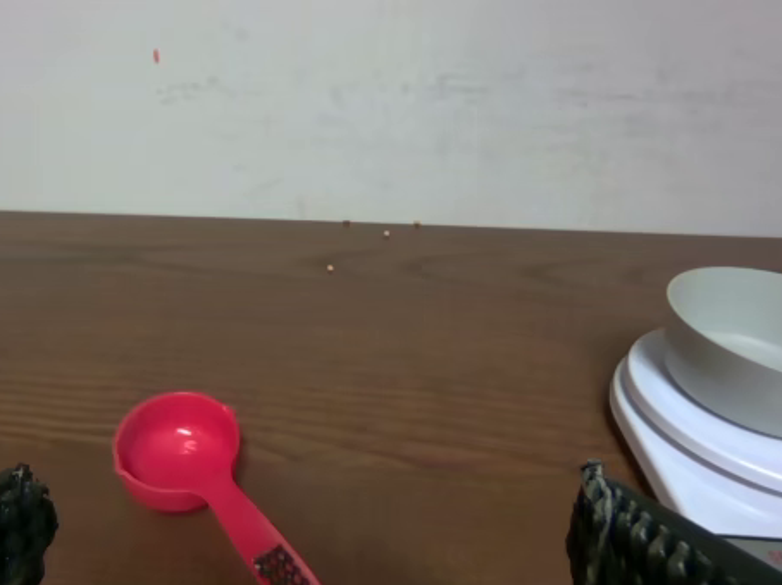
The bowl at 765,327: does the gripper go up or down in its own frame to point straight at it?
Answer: To aim directly at the bowl at 765,327, the end effector must shift, in its own frame, down.
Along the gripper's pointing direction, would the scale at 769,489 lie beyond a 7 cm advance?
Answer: yes
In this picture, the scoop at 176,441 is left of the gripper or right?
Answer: It's left for the scoop at 176,441.
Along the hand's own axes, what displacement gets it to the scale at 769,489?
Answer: You'd move 21.9 cm right, 12.2 cm down and 13.1 cm forward.
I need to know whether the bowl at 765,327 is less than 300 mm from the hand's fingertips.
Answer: no
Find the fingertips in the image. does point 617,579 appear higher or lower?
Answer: Point 617,579 is lower in the image.
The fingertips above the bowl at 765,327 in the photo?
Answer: No.
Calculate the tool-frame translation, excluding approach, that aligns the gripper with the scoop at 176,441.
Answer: Go 7.8 cm left and 13.0 cm down.
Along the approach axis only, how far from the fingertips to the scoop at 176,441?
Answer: Close to 17.7 cm.
